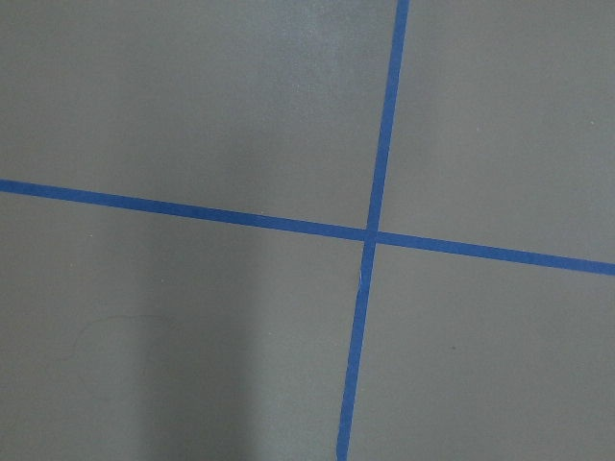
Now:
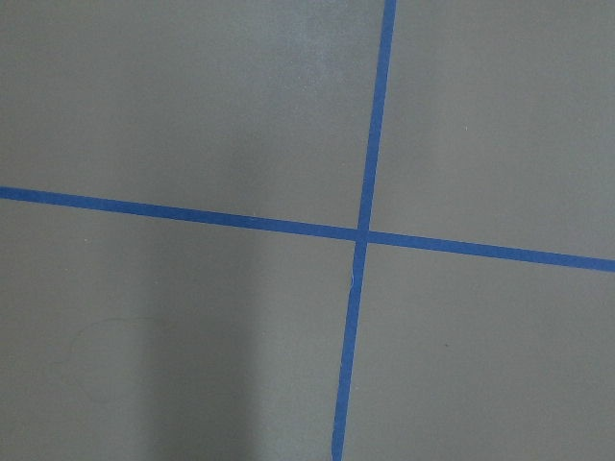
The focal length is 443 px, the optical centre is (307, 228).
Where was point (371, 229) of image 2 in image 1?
[380, 229]
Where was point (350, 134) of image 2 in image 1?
[360, 133]
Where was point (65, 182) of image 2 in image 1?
[69, 177]
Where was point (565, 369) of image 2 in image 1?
[570, 372]
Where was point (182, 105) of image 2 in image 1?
[190, 100]
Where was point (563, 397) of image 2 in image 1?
[568, 400]
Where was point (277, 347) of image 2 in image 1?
[283, 347]
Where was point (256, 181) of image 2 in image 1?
[264, 179]
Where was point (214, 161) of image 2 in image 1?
[222, 158]
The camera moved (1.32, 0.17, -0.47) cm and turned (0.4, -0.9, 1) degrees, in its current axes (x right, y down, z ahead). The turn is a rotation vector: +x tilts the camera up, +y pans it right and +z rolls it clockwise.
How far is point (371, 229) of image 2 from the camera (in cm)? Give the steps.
Same point in image 1: (380, 229)
Lens distortion: small
With the camera's turn undone = (380, 229) rotated by (-0.4, 0.9, -1) degrees = (387, 231)
Parallax in x = 387 - 371 = 16 px
Pixels from centre = 387 - 307 = 80 px
Depth = (focal length · move right - pixels from centre · move ahead) / parallax = (443 · 1.32 - 80 · (-0.47)) / 16 = (584.76 - (-37.6)) / 16 = 622.36 / 16 = 38.9 cm
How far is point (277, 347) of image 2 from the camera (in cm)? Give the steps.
Same point in image 1: (283, 347)
Lens distortion: small
With the camera's turn undone = (283, 347) rotated by (-0.4, 0.9, -1) degrees = (292, 351)
Parallax in x = 292 - 277 = 15 px
Pixels from centre = 292 - 307 = -15 px
Depth = (focal length · move right - pixels from centre · move ahead) / parallax = (443 · 1.32 - (-15) · (-0.47)) / 15 = (584.76 - 7.05) / 15 = 577.71 / 15 = 38.5 cm
